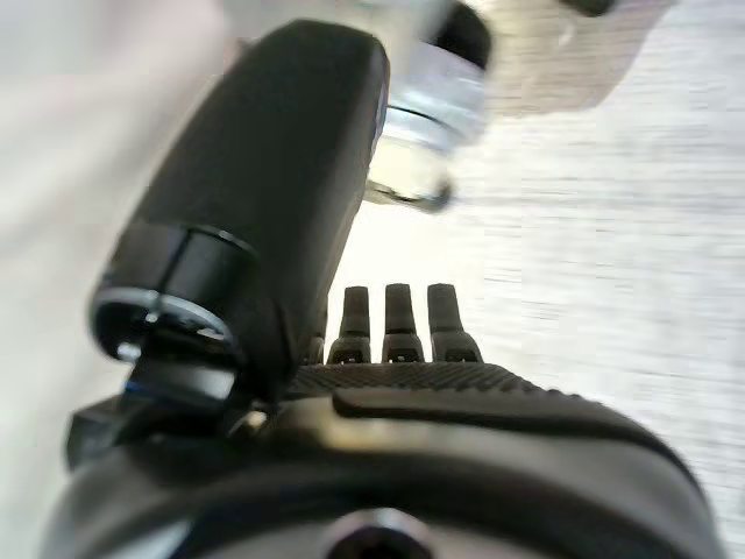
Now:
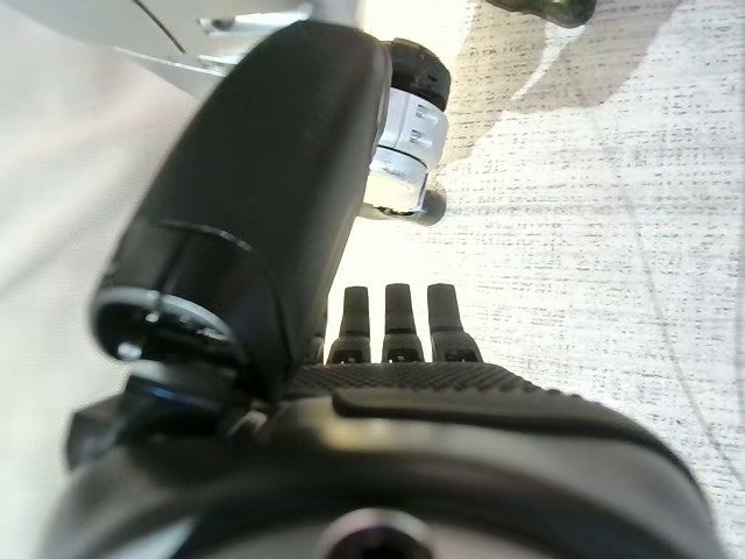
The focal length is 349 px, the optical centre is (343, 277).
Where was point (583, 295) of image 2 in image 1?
[589, 291]
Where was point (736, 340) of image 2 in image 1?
[736, 340]
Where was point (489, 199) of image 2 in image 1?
[498, 190]
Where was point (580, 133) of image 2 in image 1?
[595, 125]
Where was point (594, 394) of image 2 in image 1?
[594, 392]
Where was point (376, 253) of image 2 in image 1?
[380, 241]
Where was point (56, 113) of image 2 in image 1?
[48, 74]
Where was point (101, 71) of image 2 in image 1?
[99, 30]
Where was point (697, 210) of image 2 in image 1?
[709, 209]
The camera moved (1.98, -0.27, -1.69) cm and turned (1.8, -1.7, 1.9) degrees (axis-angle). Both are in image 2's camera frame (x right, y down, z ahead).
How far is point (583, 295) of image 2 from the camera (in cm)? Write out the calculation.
In image 1: (589, 291)
Lens distortion: small
With the camera's turn undone = (589, 291) rotated by (-1.8, 1.7, -1.9) degrees = (606, 294)
Shift in x = 606 - 583 = 23 px
Pixels from centre = 606 - 343 = 263 px
Depth = (focal length * move right - pixels from centre * move ahead) / shift = (349 * 1.98 - 263 * (-1.69)) / 23 = (691.02 - (-444.47)) / 23 = 1135.49 / 23 = 49.4 cm
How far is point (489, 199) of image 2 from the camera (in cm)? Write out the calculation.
In image 1: (498, 190)
Lens distortion: small
With the camera's turn undone = (498, 190) rotated by (-1.8, 1.7, -1.9) degrees = (507, 195)
Shift in x = 507 - 489 = 18 px
Pixels from centre = 507 - 343 = 164 px
Depth = (focal length * move right - pixels from centre * move ahead) / shift = (349 * 1.98 - 164 * (-1.69)) / 18 = (691.02 - (-277.16)) / 18 = 968.18 / 18 = 53.8 cm
